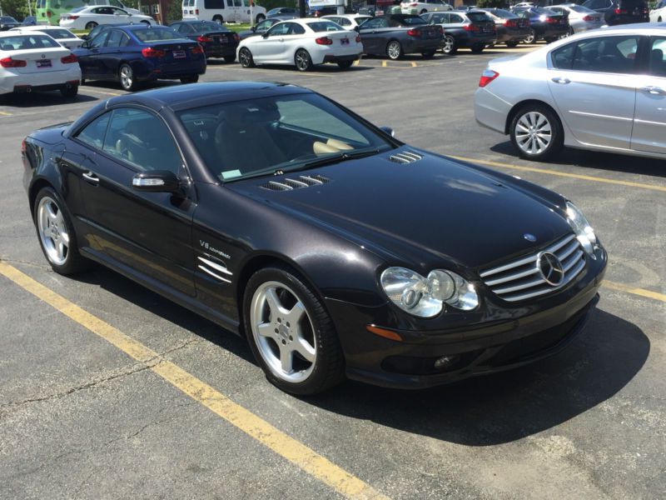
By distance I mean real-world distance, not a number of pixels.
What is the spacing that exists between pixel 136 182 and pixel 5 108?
14.0 meters

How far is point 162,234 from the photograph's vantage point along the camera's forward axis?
4.54 metres

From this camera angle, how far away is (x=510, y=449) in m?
3.42

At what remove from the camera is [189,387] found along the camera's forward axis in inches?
161

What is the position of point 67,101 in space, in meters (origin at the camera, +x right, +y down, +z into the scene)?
(-6.00, -3.36, 17.20)

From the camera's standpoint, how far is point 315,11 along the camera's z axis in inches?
1861

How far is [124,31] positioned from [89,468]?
16794 mm

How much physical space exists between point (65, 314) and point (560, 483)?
3.45m

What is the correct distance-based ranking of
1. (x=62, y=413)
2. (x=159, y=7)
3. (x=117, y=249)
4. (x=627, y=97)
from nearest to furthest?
(x=62, y=413), (x=117, y=249), (x=627, y=97), (x=159, y=7)

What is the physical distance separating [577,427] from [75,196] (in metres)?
3.69

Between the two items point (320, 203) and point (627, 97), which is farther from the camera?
point (627, 97)

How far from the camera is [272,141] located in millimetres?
4781

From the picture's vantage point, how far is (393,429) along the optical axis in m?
3.63

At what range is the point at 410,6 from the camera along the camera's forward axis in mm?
43938

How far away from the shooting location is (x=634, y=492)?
10.2 feet

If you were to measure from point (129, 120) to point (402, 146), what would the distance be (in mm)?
1859

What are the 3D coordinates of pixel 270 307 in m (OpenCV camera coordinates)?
(-0.32, 0.30, 3.91)

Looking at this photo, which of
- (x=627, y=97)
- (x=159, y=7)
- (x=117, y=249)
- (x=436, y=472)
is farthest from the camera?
(x=159, y=7)

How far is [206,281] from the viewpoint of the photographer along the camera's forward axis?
4.26 metres

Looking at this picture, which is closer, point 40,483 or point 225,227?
point 40,483

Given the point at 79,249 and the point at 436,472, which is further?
the point at 79,249

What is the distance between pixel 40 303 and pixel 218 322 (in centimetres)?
177

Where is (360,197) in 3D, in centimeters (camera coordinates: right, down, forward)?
(15, -28, 414)
